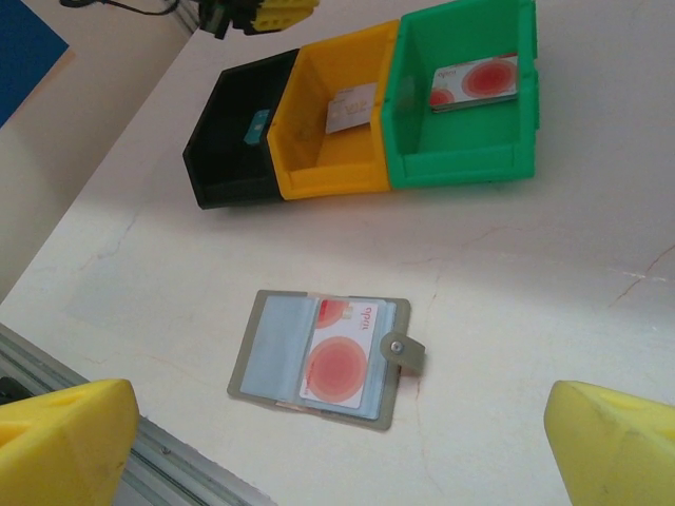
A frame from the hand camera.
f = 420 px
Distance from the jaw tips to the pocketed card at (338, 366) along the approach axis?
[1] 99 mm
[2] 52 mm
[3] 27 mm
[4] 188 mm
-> 4
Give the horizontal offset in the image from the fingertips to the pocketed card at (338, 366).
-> 1 mm to the left
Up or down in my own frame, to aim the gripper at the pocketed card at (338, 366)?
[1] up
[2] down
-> 2
